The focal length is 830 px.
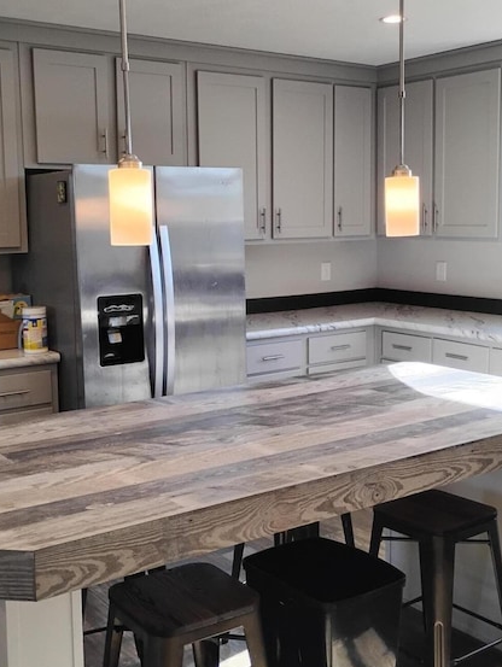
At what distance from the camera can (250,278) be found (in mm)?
4999

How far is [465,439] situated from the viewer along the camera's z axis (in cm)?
210

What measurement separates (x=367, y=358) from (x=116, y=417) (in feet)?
9.17

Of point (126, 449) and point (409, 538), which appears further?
point (409, 538)

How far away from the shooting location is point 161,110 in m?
4.21

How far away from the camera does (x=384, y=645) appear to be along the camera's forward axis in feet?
7.25

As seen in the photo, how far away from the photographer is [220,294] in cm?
401

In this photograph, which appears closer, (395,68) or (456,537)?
(456,537)

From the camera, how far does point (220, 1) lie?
3412 mm

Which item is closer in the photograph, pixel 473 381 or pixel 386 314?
pixel 473 381

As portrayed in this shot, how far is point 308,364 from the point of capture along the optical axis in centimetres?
461

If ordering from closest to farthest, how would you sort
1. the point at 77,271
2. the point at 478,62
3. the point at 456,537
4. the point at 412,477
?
the point at 412,477, the point at 456,537, the point at 77,271, the point at 478,62

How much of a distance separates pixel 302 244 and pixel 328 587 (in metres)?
3.28

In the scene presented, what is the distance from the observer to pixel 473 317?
4818mm

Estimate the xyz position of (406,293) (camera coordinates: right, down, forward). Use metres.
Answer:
(1.01, -0.26, 5.42)

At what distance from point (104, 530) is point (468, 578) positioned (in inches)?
71.0

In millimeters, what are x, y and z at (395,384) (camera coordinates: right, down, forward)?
(475, 167, 2735)

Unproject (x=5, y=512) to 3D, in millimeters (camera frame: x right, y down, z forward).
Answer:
(-476, 346, 1622)

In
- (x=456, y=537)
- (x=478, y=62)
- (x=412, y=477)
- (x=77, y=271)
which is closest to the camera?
(x=412, y=477)

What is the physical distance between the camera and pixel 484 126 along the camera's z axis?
4434 mm

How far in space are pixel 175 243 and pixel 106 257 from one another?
1.23 feet

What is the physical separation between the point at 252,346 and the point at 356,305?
4.42ft

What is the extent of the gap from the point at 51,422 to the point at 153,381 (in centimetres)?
151
